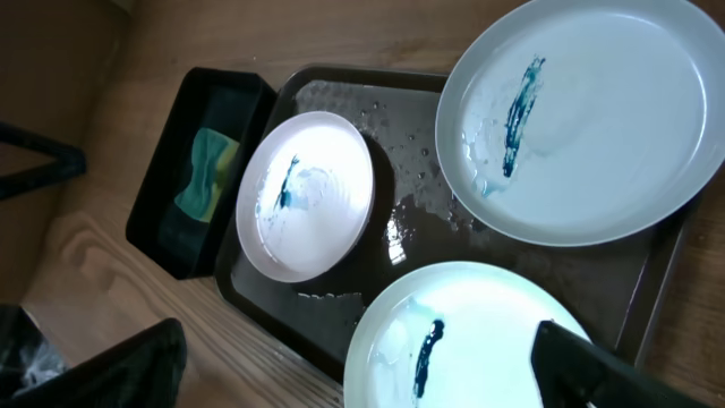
Measured along the approach axis, the fingertips are short of the sponge by 378 mm.
From the hand's current position, the sponge is to the left.
The fingertips would draw level with the tray at pixel (605,279) after a forward move of 134 mm.
In the plane perpendicular to the gripper's axis, the tool must move to align with the plate at pixel (438,355) by 61 mm to the right and 155 mm down.
Laterally, the tray at pixel (605,279) lies away from the gripper tips by 168 mm to the right.
